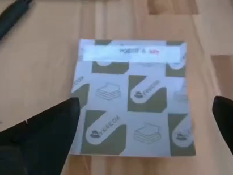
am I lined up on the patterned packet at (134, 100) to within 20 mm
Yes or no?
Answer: yes
